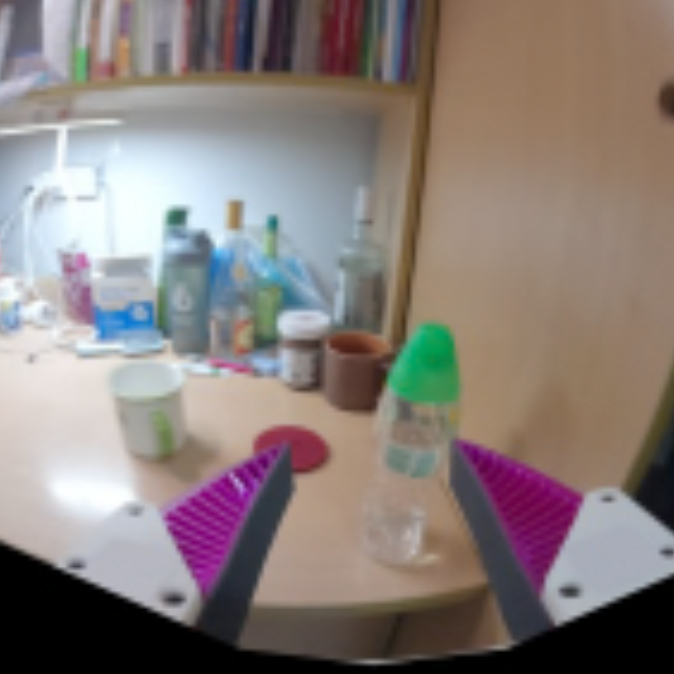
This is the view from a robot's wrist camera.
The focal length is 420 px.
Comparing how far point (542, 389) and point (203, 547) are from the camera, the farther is point (542, 389).
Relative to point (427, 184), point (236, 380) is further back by 120 millimeters.
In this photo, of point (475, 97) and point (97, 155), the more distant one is point (97, 155).
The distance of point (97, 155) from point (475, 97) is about 863 millimeters.
